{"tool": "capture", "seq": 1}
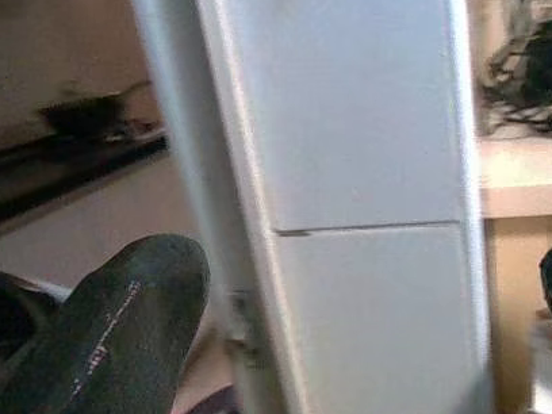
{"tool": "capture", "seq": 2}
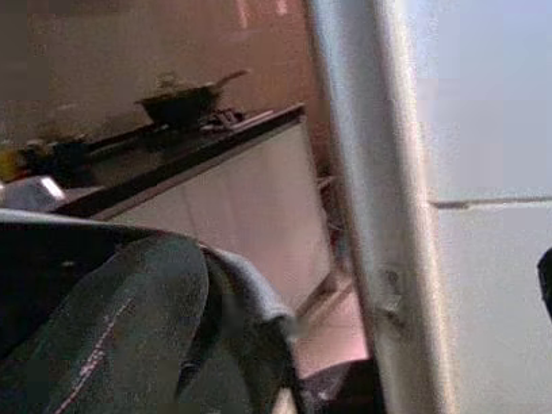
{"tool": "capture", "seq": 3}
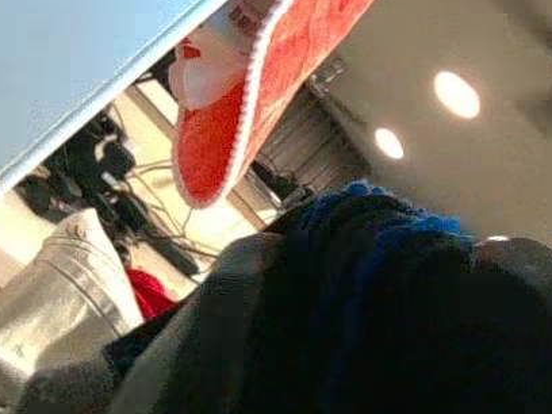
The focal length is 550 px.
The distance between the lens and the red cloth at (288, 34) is 421 millimeters.
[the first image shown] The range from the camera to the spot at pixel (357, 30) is 289 millimeters.
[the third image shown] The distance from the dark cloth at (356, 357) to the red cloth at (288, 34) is 371 millimeters.
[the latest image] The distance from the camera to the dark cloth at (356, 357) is 83 millimeters.
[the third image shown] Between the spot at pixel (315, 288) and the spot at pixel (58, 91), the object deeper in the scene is the spot at pixel (58, 91).
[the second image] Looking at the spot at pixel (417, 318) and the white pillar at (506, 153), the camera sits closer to the white pillar at (506, 153).
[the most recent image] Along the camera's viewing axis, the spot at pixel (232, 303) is 78 millimeters out.
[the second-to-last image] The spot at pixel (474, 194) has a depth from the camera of 314 millimeters.
